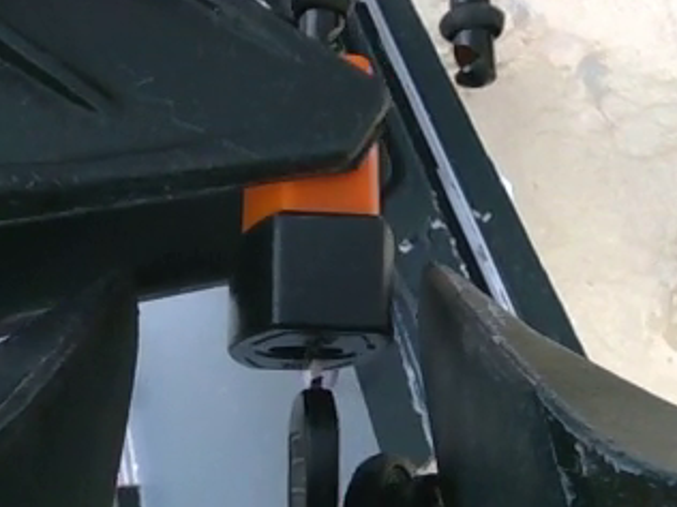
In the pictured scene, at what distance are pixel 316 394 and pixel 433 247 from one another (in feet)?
1.066

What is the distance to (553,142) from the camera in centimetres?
37.5

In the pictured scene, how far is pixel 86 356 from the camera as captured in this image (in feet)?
0.355

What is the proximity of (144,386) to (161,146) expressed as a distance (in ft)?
2.446

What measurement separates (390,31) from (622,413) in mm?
425

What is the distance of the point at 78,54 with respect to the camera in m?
0.110

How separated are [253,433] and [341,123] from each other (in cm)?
52.3

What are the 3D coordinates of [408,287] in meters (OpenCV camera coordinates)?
(0.036, 0.018, 0.457)

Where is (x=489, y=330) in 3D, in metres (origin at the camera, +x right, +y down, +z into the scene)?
(0.019, 0.009, 0.108)

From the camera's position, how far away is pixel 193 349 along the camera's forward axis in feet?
2.337

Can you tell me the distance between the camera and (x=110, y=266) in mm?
152

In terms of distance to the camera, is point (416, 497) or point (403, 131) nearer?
point (416, 497)

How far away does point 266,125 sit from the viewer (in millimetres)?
110

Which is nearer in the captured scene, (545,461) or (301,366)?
(545,461)

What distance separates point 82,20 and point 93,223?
5.0 cm

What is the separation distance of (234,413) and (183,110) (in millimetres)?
549

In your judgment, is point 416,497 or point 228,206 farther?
point 228,206

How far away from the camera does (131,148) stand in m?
0.107

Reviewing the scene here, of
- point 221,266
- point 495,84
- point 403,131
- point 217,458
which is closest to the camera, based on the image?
point 221,266

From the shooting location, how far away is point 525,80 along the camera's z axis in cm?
38.9

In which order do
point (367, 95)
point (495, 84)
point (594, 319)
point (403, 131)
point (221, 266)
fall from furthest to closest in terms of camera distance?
point (403, 131), point (495, 84), point (594, 319), point (221, 266), point (367, 95)

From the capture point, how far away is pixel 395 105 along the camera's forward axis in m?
0.476

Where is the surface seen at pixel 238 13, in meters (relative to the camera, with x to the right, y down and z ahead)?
(-0.014, -0.033, 0.114)
